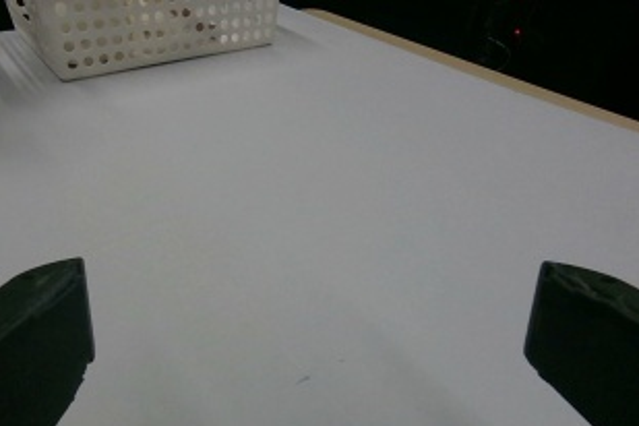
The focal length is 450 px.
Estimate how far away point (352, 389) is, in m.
0.181
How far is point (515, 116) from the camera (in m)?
0.390
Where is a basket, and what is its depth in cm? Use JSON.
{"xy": [151, 32], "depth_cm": 41.7}
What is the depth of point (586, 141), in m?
0.359
